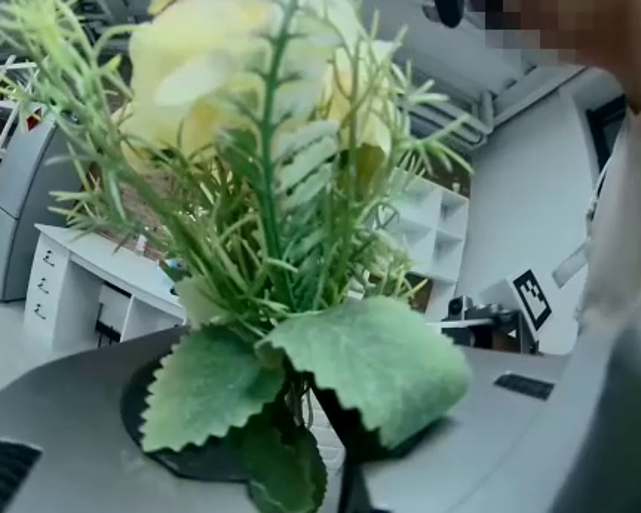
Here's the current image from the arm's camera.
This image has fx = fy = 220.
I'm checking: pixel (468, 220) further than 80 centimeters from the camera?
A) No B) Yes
B) Yes

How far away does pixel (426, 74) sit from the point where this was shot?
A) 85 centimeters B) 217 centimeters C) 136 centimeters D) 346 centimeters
C) 136 centimeters

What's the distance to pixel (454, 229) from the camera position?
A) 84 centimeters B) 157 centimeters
B) 157 centimeters

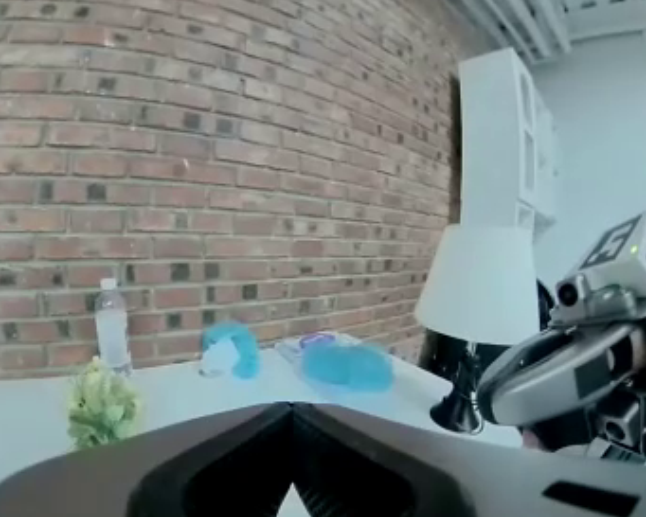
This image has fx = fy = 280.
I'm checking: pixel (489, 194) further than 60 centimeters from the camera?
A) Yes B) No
A) Yes

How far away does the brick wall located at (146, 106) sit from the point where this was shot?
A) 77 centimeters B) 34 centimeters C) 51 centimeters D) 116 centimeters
C) 51 centimeters

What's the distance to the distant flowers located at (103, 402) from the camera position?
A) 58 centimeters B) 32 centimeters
B) 32 centimeters

